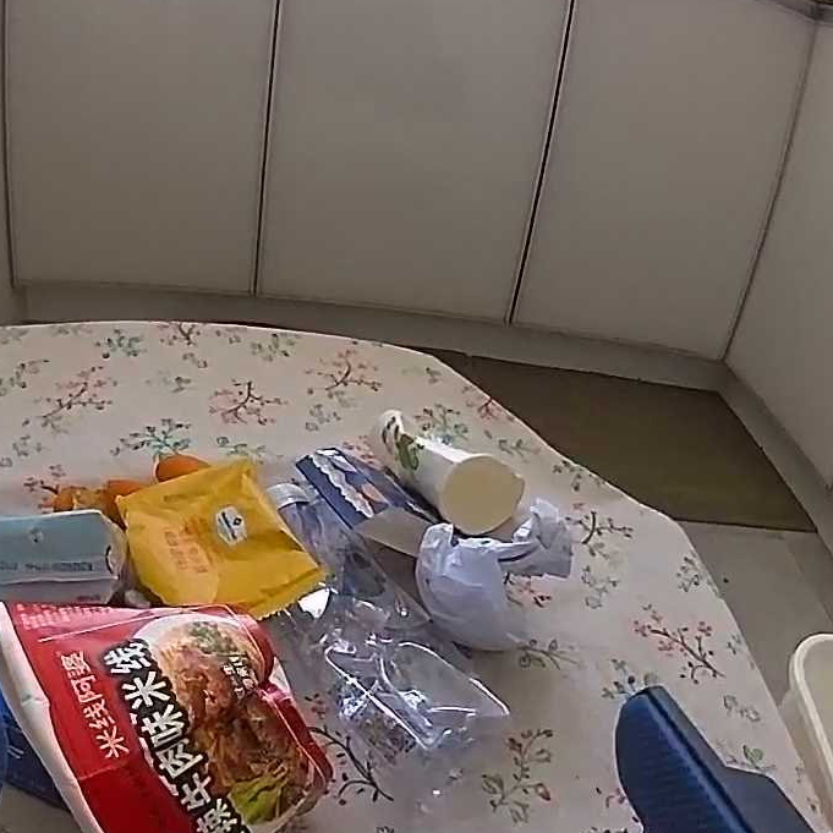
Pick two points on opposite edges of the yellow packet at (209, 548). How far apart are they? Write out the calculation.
True size ≈ 7.1 cm
Endpoints: (136, 573), (283, 523)
Apparent size = √((283 − 136)² + (573 − 523)²) = 155 px
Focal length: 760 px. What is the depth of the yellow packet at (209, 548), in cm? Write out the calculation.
Depth = focal length × true size / apparent size = 760 × 7.1 / 155 = 34.8 cm
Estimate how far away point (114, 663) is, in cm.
23.4
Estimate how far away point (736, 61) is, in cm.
86.0
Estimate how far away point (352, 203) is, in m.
1.044
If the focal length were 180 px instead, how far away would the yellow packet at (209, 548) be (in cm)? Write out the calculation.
Depth = focal length × true size / apparent size = 180 × 7.1 / 155 = 8.2 cm
